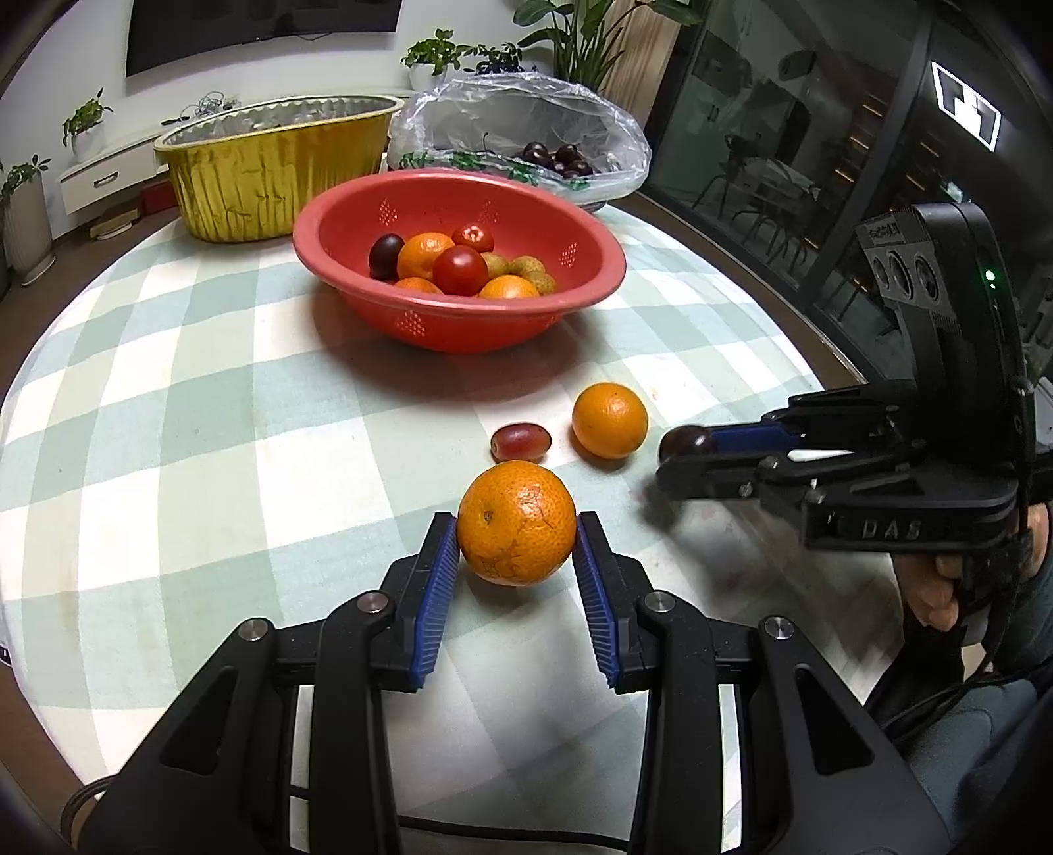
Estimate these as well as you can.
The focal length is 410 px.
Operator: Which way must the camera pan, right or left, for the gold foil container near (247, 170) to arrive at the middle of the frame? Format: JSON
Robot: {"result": "left"}
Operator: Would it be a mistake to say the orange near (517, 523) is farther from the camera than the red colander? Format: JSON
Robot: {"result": "yes"}
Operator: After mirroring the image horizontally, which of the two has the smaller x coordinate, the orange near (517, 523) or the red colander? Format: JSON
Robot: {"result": "the orange"}
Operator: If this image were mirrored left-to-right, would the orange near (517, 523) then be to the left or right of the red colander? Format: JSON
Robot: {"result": "left"}
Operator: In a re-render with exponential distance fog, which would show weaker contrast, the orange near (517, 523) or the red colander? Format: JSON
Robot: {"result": "the red colander"}
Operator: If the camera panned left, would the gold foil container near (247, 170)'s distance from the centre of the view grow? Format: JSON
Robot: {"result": "no"}
